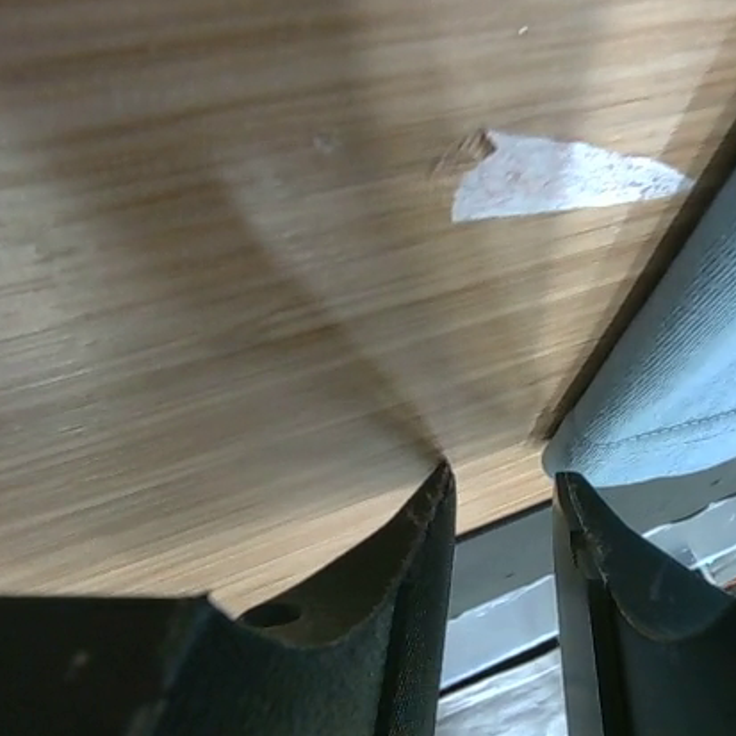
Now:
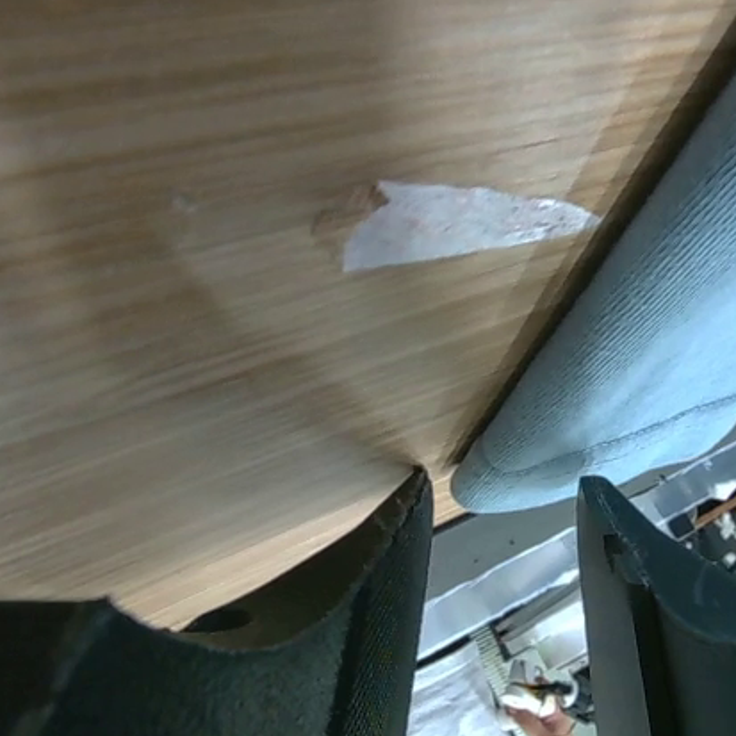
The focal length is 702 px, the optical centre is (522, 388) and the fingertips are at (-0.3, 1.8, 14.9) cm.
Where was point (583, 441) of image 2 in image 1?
[673, 416]
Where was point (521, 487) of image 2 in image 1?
[610, 462]
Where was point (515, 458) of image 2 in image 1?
[606, 429]
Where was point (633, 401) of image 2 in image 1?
[724, 378]
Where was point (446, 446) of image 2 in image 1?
[541, 416]
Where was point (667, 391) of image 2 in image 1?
out of view
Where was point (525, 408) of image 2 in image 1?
[617, 376]
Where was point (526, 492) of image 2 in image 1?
[615, 468]
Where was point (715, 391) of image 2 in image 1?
out of view
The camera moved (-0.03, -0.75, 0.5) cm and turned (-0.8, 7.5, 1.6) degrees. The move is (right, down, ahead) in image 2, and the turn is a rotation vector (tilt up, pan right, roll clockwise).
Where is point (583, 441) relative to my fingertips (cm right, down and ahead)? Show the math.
Same point in image 1: (673, 416)
Lens distortion: small
Without the rotation = (673, 416) rotated by (0.8, -7.5, -1.6) degrees = (580, 403)
Shift in y = 403 − 441 = -38 px
Pixels from centre = 403 − 388 = 15 px
Depth = (focal length × move down − pixels from centre × move ahead) / shift = (702 × (-0.75) − 15 × 0.5) / (-38) = (-526.5 − 7.5) / (-38) = -534 / (-38) = 14.1 cm
Right of the camera = (x − centre x) × depth / focal length = (583 − 522) × 14.1 / 702 = 1.2 cm
Down from the camera = (y − centre y) × depth / focal length = (441 − 388) × 14.1 / 702 = 1.1 cm
From the fingertips = (right, down, depth) − fingertips = (1.2, 1.1, 14.1) − (-0.3, 1.8, 14.9) = (1.5, -0.7, -0.8) cm
Would closing now pinch that exact spot? maybe
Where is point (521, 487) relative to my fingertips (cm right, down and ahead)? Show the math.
Same point in image 1: (610, 462)
Lens distortion: small
Without the rotation = (610, 462) rotated by (0.8, -7.5, -1.6) degrees = (519, 450)
Shift in y = 450 − 487 = -37 px
Pixels from centre = 450 − 388 = 62 px
Depth = (focal length × move down − pixels from centre × move ahead) / shift = (702 × (-0.75) − 62 × 0.5) / (-37) = (-526.5 − 31) / (-37) = -557.5 / (-37) = 15.1 cm
Right of the camera = (x − centre x) × depth / focal length = (521 − 522) × 15.1 / 702 = 0.0 cm
Down from the camera = (y − centre y) × depth / focal length = (487 − 388) × 15.1 / 702 = 2.1 cm
From the fingertips = (right, down, depth) − fingertips = (0.0, 2.1, 15.1) − (-0.3, 1.8, 14.9) = (0.3, 0.3, 0.2) cm
Would closing now pinch that exact spot? yes
